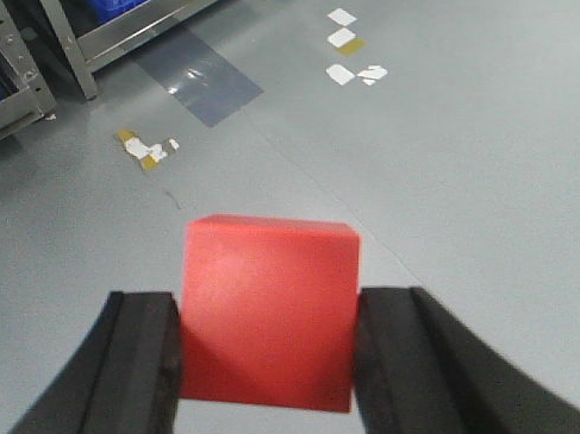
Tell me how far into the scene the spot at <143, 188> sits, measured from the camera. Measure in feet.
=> roughly 4.3 feet
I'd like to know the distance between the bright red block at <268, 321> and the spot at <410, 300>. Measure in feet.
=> roughly 0.1 feet
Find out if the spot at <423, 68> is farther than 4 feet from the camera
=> yes
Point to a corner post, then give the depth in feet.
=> <66, 38>, 4.1 feet
